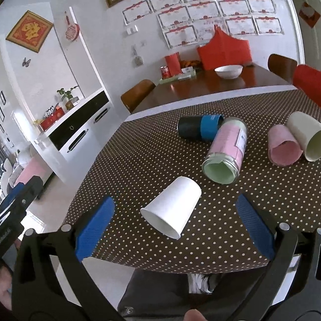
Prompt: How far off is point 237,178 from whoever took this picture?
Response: approx. 26.5 centimetres

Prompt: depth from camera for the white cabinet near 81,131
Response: approx. 123.7 centimetres

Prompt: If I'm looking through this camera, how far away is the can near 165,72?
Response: approx. 111.2 centimetres

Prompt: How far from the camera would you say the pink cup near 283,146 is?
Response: approx. 21.8 centimetres

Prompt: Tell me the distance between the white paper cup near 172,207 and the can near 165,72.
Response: approx. 120.7 centimetres

